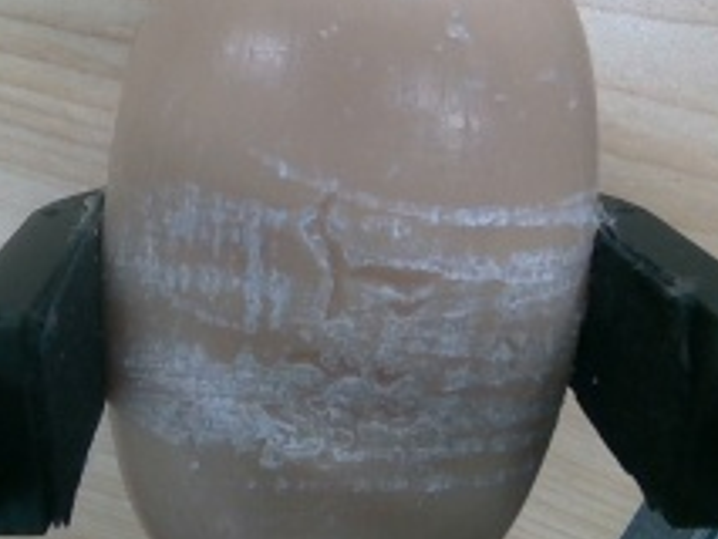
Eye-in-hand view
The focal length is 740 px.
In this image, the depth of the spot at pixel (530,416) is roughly 0.09 metres.
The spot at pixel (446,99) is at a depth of 0.07 metres.
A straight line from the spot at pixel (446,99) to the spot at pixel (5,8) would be 0.09 metres long.
